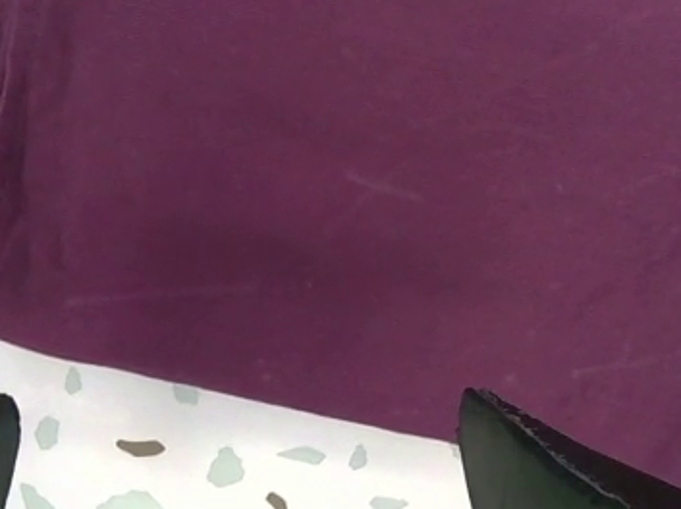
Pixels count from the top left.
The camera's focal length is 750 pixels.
end effector tip to the purple cloth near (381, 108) distance (centimetres) ... 8.3
